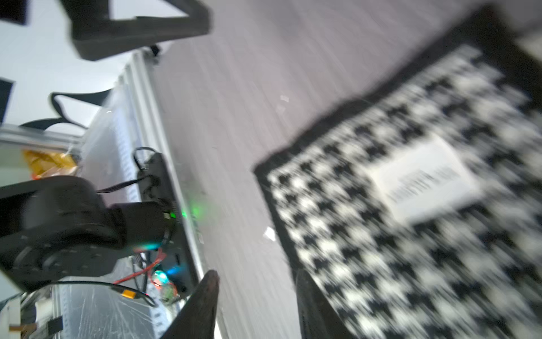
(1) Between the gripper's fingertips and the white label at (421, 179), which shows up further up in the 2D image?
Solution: the white label at (421, 179)
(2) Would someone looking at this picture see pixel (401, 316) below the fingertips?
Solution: yes
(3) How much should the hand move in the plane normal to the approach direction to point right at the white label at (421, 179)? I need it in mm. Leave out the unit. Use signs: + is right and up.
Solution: (111, 22)
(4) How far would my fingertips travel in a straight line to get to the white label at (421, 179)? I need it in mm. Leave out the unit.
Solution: 127
